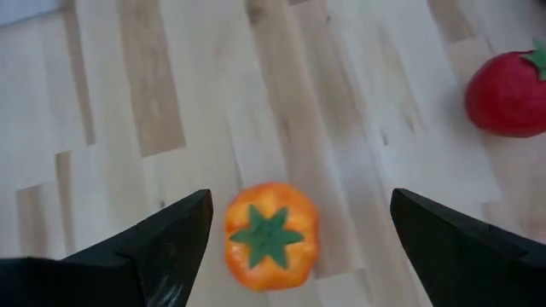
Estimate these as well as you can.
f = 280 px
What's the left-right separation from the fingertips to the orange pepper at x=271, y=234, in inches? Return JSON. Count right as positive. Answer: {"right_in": -0.5}
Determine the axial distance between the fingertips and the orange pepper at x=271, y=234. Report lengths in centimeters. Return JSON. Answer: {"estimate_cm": 6.1}
